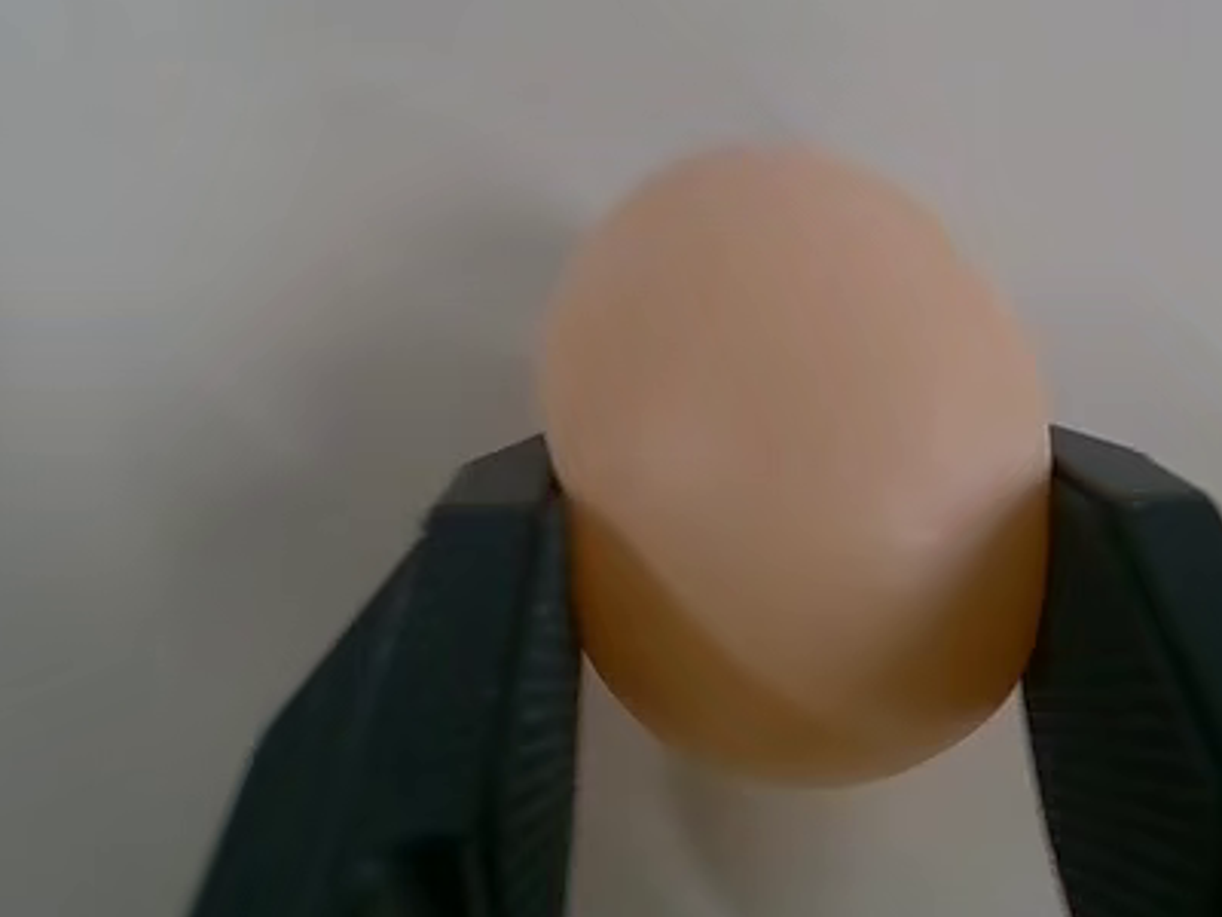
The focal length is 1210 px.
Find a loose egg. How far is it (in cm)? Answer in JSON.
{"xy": [798, 453], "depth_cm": 7.9}
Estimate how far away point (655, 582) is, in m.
0.080
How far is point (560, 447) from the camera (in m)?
0.086
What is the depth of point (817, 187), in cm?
8.9
